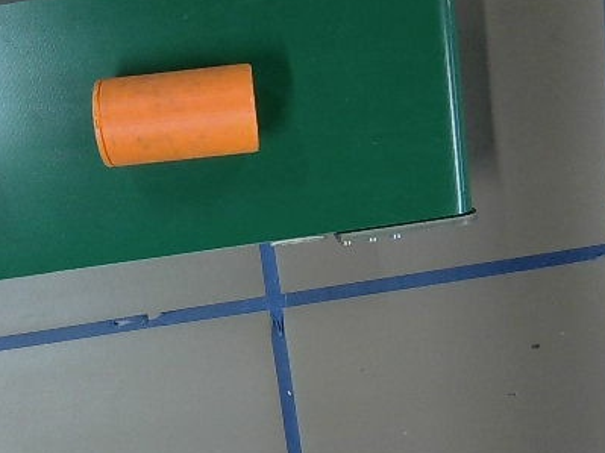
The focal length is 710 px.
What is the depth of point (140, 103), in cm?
35.5
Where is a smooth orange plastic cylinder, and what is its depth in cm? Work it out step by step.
Pixel: (181, 114)
Edge pixels: (95, 124), (255, 107)
Apparent size = √((255 − 95)² + (124 − 107)²) = 161 px
True size ≈ 8.1 cm
Distance from the camera = focal length × true size ÷ apparent size = 710 × 8.1 ÷ 161 = 35.7 cm
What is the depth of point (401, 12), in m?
0.372
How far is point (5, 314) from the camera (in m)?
0.482
